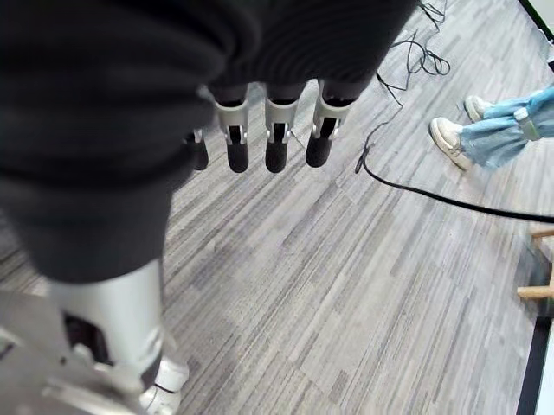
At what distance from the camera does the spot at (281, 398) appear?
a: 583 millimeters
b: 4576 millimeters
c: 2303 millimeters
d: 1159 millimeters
a
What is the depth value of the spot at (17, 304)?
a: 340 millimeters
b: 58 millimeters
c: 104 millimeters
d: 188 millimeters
a
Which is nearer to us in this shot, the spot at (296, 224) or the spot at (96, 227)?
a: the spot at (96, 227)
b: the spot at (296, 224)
a
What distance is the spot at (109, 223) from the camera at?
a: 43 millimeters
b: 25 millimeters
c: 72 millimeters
c
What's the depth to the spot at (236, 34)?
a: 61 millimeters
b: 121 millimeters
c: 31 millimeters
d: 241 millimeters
a
